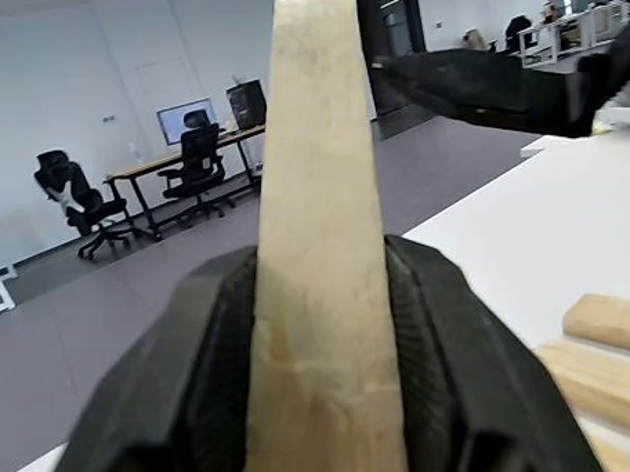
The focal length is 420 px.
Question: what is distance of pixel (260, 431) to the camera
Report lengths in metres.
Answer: The camera is separated from pixel (260, 431) by 0.071 metres.

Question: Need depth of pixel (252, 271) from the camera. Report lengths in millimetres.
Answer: From the lens, pixel (252, 271) is about 82 millimetres away.

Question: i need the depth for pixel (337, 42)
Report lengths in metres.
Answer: The depth of pixel (337, 42) is 0.116 metres.

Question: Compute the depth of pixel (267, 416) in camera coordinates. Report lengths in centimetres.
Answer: Pixel (267, 416) has a depth from the camera of 7.2 centimetres.

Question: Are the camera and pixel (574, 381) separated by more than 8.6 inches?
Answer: yes

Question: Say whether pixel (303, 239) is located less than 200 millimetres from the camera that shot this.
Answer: yes

